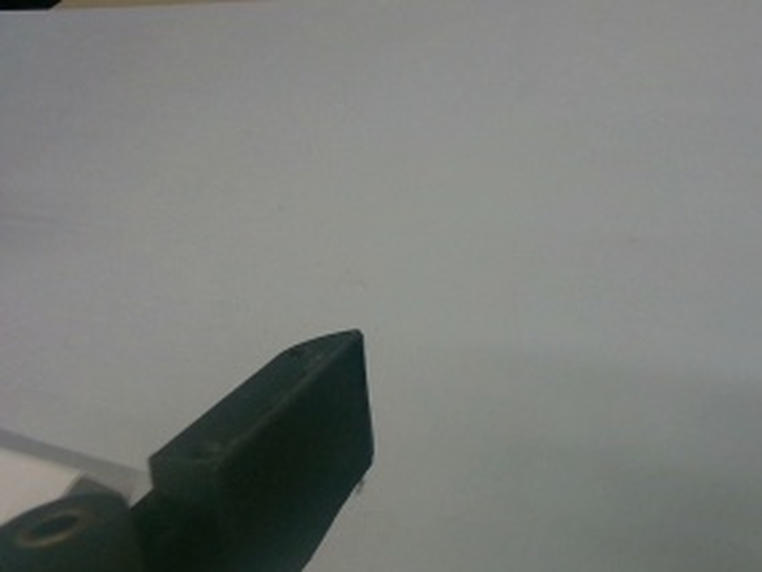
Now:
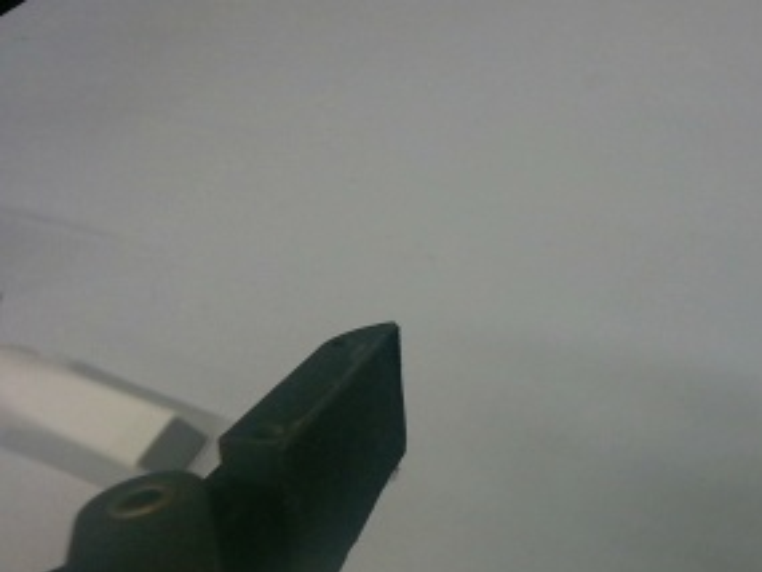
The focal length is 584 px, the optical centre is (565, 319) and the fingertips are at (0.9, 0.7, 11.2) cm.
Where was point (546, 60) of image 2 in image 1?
[477, 69]
